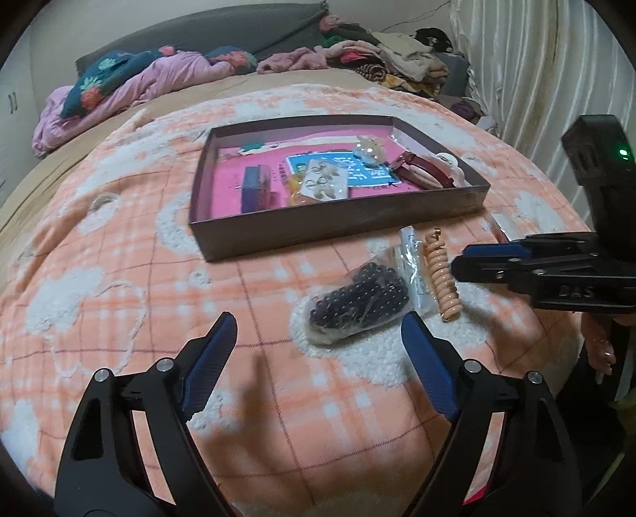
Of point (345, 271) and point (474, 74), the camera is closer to point (345, 271).
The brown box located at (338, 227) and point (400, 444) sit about one hundred sixty-three millimetres from each other.
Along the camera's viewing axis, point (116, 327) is one hundred thirty millimetres out.
